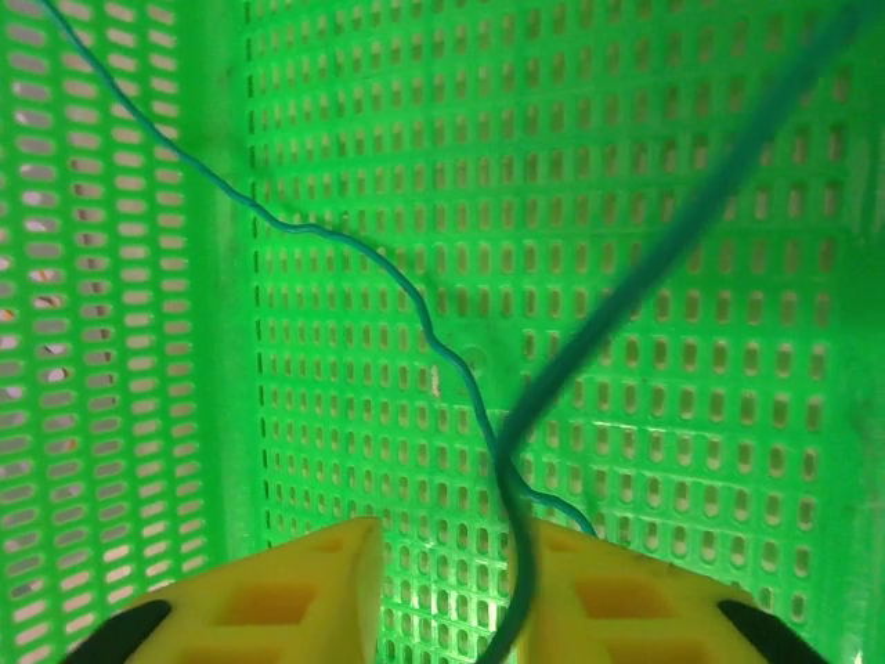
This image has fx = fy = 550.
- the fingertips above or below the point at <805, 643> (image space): above
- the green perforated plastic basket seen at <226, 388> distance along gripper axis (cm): 10
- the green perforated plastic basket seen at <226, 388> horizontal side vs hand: left
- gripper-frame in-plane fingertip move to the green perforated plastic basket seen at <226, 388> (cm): left by 8; down by 3
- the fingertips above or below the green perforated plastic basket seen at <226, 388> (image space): below
